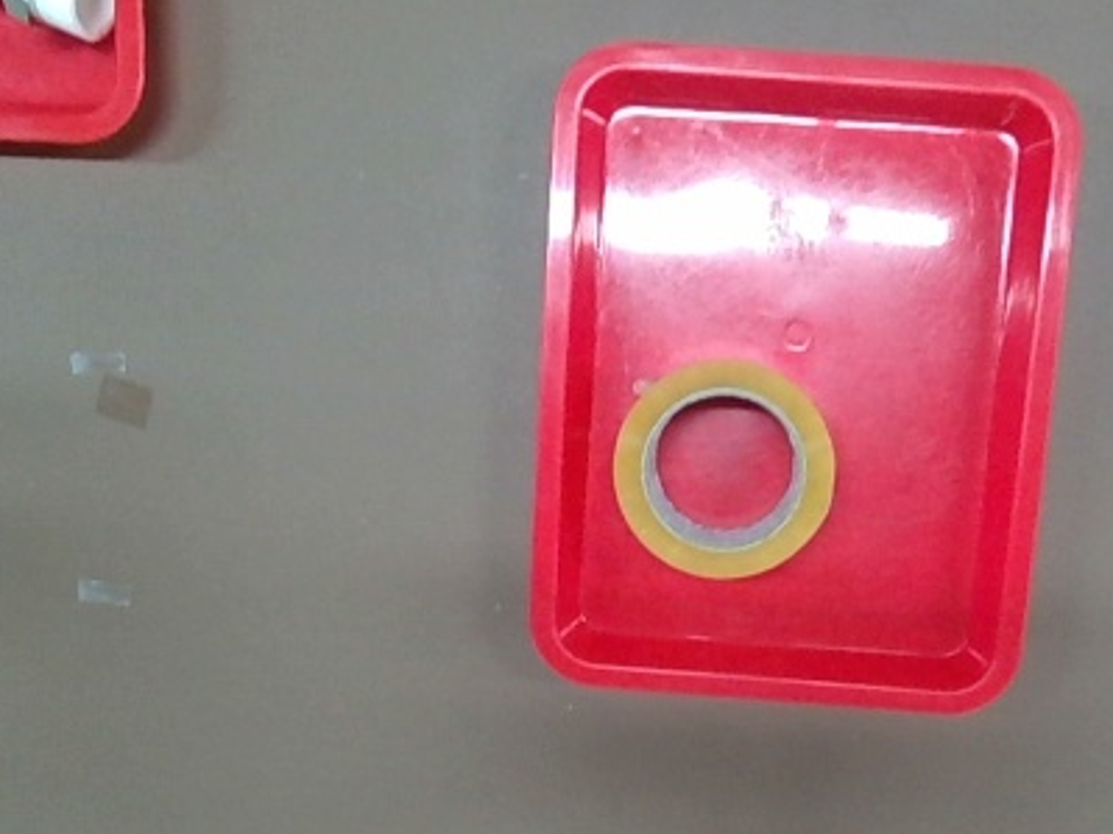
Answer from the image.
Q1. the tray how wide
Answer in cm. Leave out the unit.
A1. 26.3

